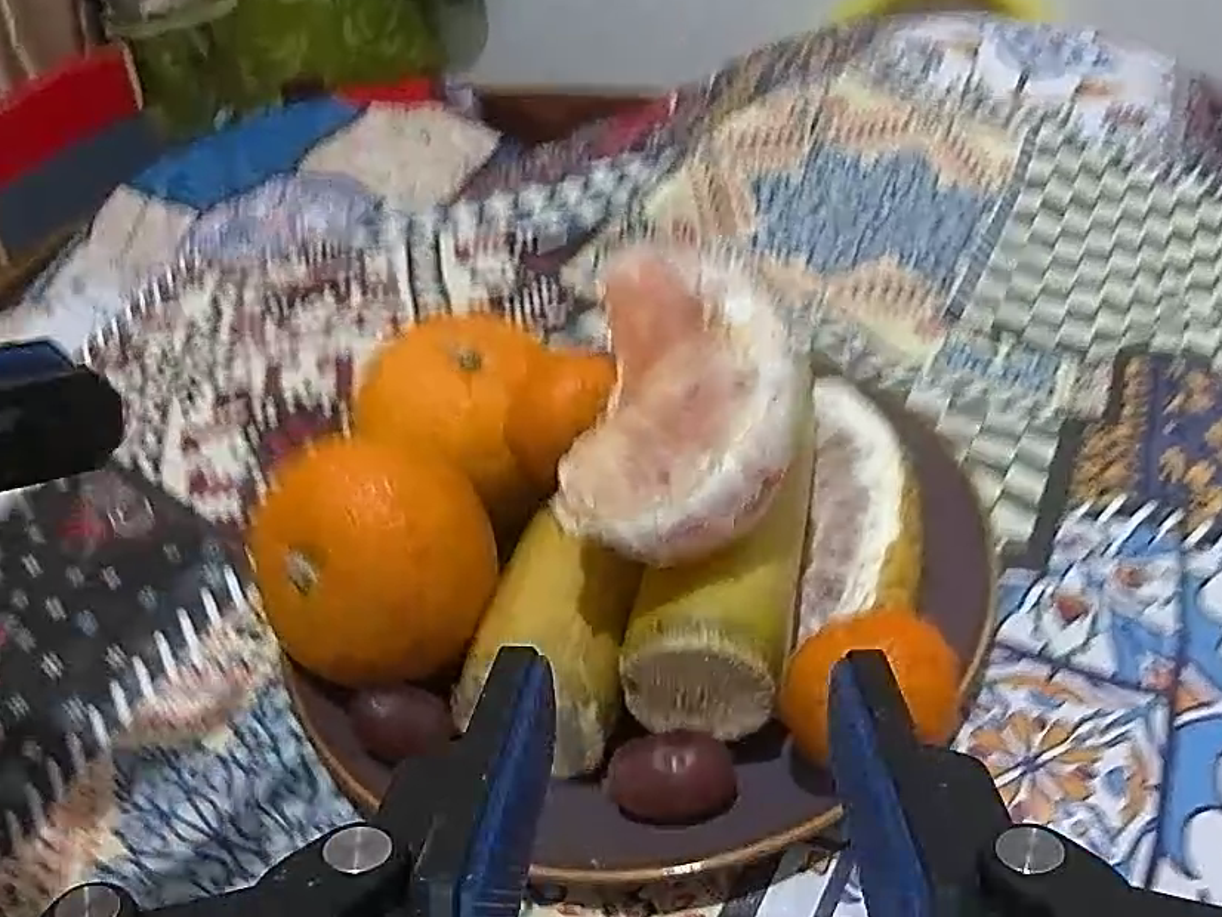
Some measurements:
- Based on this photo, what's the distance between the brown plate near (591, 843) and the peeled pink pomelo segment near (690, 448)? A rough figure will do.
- About 0.09 m, straight-line.
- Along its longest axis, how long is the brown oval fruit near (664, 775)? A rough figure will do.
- 0.03 m or so.
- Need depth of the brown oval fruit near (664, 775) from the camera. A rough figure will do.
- Close to 0.19 m.
